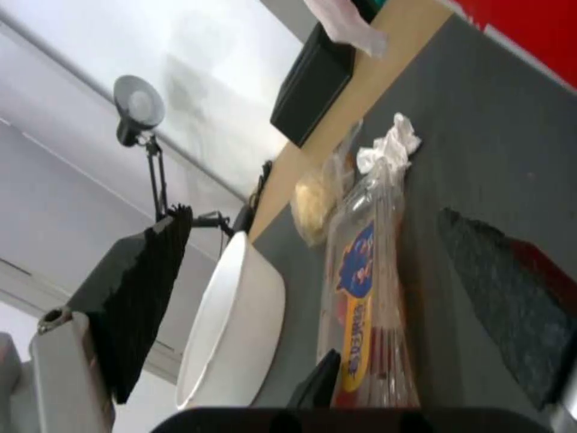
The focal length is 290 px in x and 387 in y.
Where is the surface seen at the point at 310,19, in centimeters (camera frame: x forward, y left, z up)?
(78.3, -5.4, 39.6)

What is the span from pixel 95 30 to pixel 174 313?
0.79 meters

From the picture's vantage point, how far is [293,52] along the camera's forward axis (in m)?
0.76

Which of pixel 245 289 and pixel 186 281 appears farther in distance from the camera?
pixel 186 281

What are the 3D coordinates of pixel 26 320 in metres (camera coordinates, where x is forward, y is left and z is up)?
(0.901, 0.817, -0.242)

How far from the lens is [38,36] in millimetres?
914

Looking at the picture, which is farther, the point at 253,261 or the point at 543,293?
the point at 253,261

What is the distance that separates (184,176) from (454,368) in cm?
106.4

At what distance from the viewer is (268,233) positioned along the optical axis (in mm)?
700

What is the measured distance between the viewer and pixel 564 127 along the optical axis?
0.19 m

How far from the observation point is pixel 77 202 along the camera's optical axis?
46.26 inches

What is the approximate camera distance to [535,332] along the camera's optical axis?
7.5cm

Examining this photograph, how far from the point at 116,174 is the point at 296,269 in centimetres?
106.7

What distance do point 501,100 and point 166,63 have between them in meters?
0.88

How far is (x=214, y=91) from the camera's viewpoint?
0.89 metres

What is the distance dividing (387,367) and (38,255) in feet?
4.07

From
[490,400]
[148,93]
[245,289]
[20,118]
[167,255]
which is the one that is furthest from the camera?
[20,118]

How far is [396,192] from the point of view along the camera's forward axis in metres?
0.30

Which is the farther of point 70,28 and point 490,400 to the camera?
point 70,28

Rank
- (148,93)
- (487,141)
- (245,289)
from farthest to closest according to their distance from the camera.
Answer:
1. (148,93)
2. (245,289)
3. (487,141)

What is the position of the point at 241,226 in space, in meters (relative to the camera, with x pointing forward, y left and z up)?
(0.936, 0.154, -0.025)

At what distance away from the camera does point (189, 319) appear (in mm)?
1228

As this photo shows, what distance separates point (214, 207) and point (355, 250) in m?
0.96
